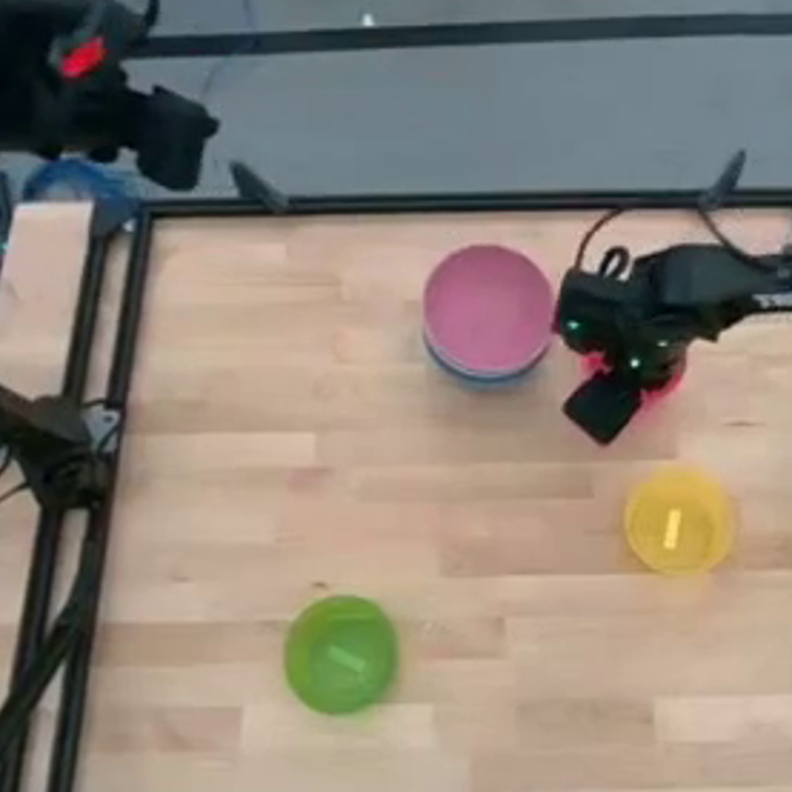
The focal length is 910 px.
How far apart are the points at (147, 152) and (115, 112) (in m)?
0.043
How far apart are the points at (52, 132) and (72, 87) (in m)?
0.035
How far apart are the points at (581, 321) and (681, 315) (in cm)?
10.6
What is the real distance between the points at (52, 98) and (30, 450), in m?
0.422
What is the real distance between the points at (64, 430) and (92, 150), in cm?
37.0
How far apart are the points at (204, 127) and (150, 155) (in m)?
0.042
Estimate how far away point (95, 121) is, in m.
0.622
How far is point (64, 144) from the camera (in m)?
0.616
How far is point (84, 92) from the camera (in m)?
0.615
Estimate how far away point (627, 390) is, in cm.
94.6
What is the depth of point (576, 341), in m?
0.919
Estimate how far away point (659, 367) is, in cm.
88.9
